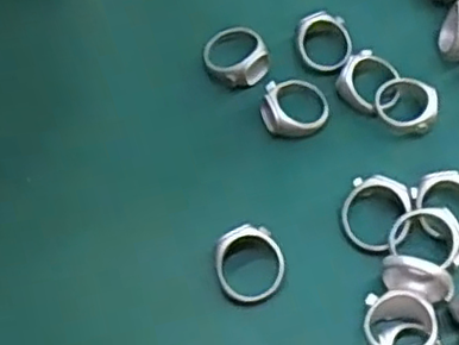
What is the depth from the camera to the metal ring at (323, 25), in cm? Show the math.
Edge pixels: (323, 10), (323, 73)
Real size across the line of sight ≈ 2.5 cm
Apparent size = 73 − 10 = 63 px
Focal length ≈ 790 px
Depth = focal length × real size / apparent size = 790 × 2.5 / 63 = 31.3 cm
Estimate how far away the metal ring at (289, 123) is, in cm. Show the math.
Edge pixels: (260, 108), (329, 108)
Real size across the line of sight ≈ 2.6 cm
Apparent size = 329 − 260 = 69 px
Depth = focal length × real size / apparent size = 790 × 2.6 / 69 = 29.8 cm
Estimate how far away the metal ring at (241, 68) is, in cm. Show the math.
Edge pixels: (202, 57), (269, 57)
Real size across the line of sight ≈ 2.7 cm
Apparent size = 269 − 202 = 67 px
Depth = focal length × real size / apparent size = 790 × 2.7 / 67 = 31.8 cm
